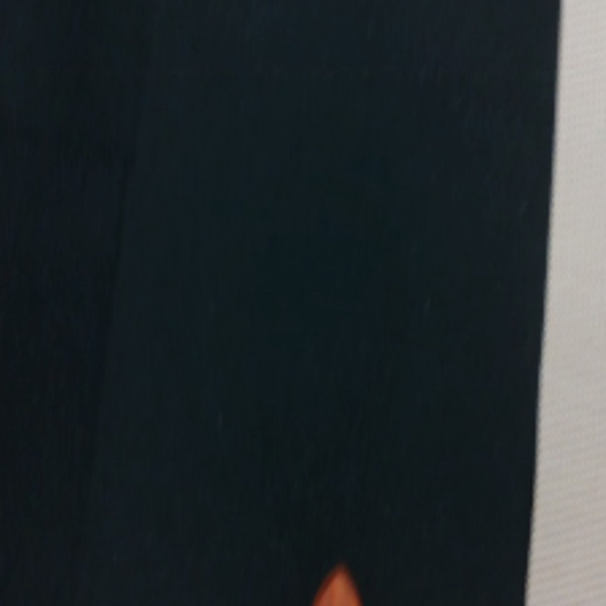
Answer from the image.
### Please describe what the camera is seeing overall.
Most of the view is filled by a very dark, nearly black surface with a faint line running down its left part. A pale, finely textured area runs along the right side, and a pointed orange tip shows at the bottom edge.

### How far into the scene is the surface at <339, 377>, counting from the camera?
roughly 22.8 cm

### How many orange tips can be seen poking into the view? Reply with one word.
One

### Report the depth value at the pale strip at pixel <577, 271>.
roughly 23.3 cm

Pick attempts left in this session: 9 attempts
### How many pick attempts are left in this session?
9 attempts

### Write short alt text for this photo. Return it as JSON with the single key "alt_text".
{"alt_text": "A dark surface with a pale strip along the right side and an orange tip at the bottom edge"}

